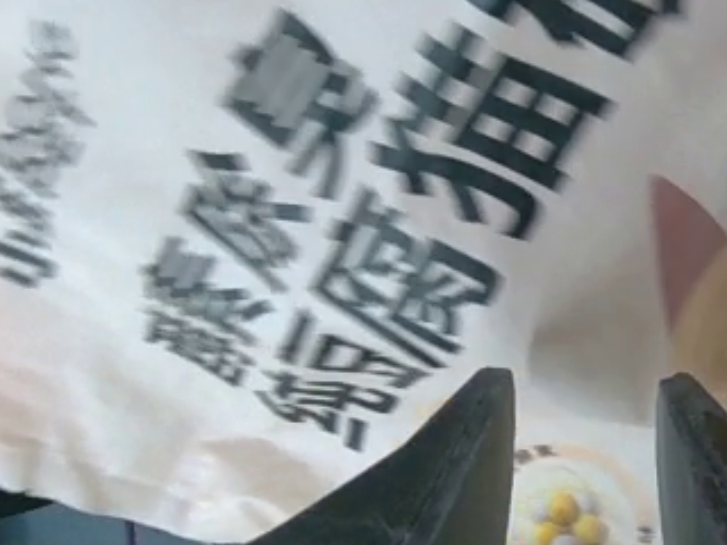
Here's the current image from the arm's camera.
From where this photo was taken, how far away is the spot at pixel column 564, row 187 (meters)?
0.154 m
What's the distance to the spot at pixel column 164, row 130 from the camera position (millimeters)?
183 mm
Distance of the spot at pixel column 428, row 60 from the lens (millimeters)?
156 mm
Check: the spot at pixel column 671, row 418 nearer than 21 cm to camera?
Yes
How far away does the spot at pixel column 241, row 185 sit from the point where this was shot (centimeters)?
17.8 cm
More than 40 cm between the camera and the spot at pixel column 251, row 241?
No
